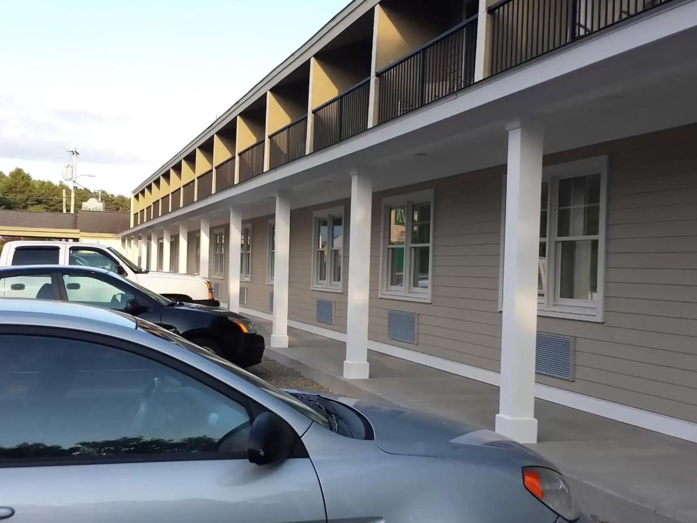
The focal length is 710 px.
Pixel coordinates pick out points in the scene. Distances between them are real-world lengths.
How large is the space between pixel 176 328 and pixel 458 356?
170 inches

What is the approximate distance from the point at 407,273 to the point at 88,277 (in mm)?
5679

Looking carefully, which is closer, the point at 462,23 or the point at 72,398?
the point at 72,398

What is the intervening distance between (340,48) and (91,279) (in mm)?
6260

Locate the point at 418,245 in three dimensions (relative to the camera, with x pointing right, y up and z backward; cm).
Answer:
(119, 28, -1218)

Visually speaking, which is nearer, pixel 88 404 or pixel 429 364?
pixel 88 404

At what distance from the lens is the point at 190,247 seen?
3093cm

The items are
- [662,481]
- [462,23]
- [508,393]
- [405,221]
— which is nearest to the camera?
[662,481]

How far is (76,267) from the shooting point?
873 cm

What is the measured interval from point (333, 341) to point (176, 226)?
16393 millimetres

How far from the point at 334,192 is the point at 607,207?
7284 millimetres

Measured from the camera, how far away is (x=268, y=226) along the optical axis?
19.8m

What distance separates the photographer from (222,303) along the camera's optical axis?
976 inches

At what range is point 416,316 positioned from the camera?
12.1 metres

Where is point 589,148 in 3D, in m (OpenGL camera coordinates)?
(2.80, 1.32, -8.35)

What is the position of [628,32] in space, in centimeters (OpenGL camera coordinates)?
(199, 162, -511)

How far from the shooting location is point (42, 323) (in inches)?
104

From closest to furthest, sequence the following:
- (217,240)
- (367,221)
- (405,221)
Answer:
(367,221) < (405,221) < (217,240)

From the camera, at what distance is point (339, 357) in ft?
39.8

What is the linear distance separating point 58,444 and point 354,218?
8.04m

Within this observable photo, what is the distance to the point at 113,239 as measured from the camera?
5058 cm

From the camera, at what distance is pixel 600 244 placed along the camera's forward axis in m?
8.11

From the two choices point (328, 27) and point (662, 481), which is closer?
point (662, 481)
